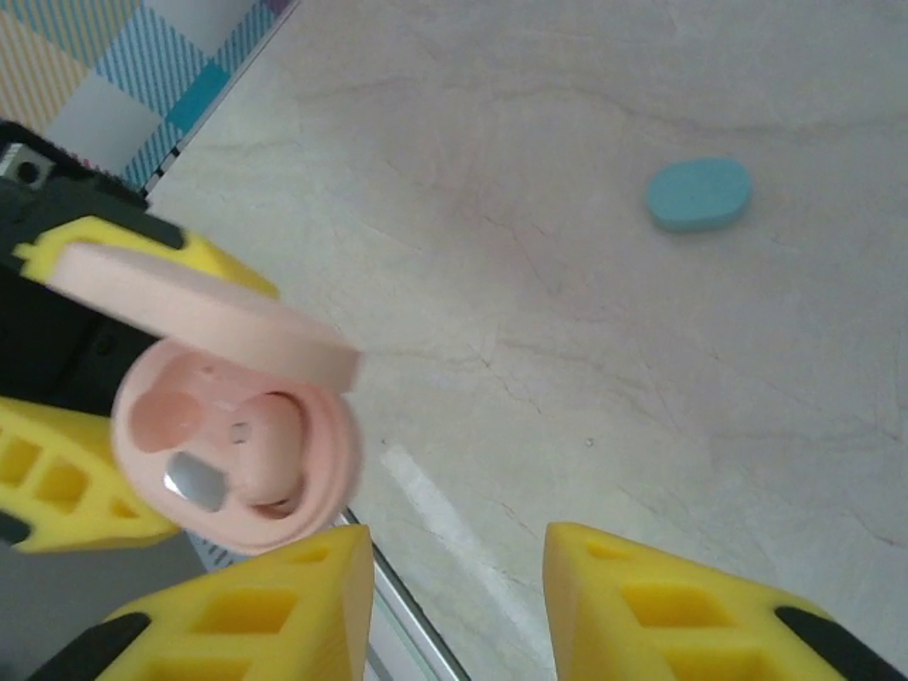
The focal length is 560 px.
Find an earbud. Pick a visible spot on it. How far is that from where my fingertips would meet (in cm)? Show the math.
Where the fingertips would meet: at (456, 552), depth ≈ 9.3 cm
Earbud: at (266, 432), depth ≈ 10.6 cm
Ahead = object depth − fingertip depth = 10.6 − 9.3 = 1.3 cm
Right of the fingertips ≈ -3.6 cm
Down from the fingertips ≈ -1.8 cm
Total distance = √(ahead² + right² + down²) = √(1.3² + (-3.6)² + (-1.8)²) = 4.2 cm
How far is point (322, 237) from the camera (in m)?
0.487
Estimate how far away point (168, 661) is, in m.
0.057
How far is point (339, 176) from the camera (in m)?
0.494
